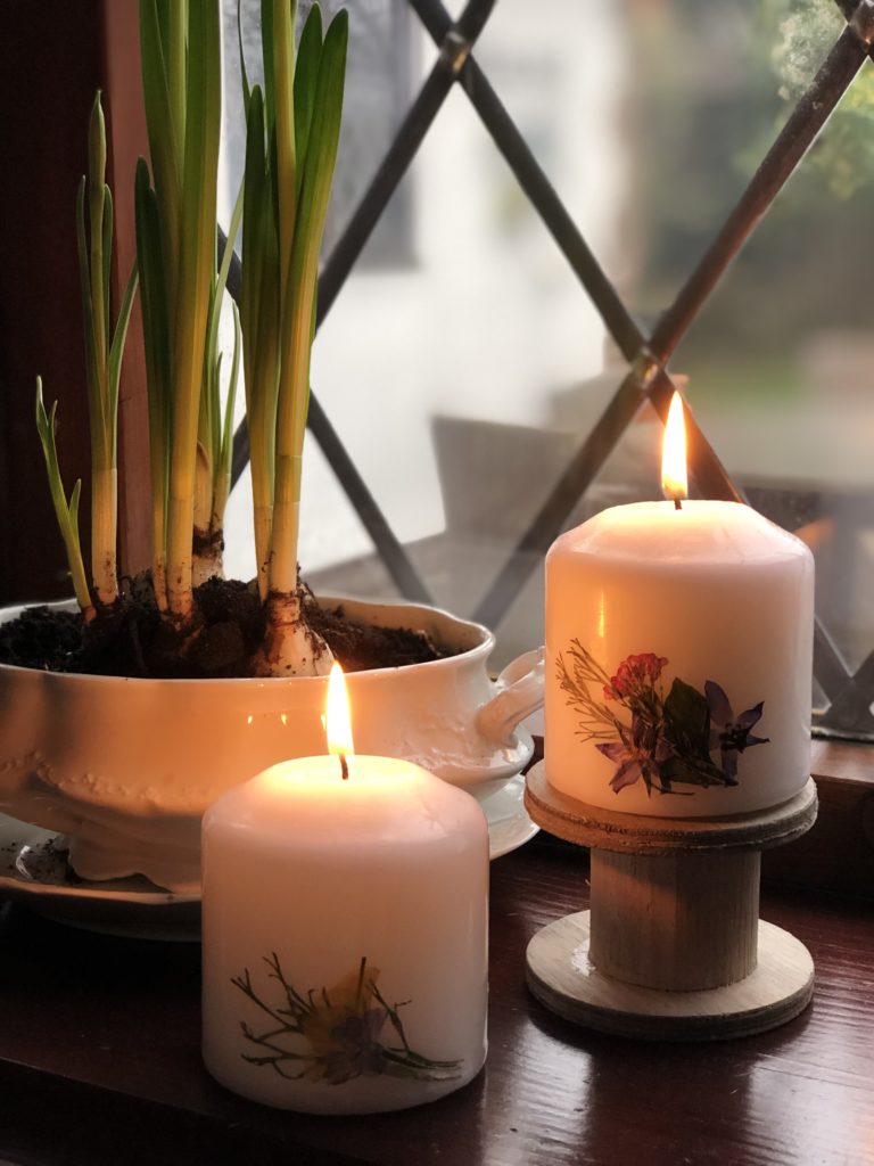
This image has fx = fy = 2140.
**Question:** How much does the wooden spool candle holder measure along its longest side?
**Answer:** Approximately 89 millimetres.

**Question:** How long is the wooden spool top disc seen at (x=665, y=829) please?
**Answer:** I'd say 73 millimetres.

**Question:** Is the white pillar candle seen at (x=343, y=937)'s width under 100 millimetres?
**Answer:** Yes.

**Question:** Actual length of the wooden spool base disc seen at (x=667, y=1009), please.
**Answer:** About 77 millimetres, I think.

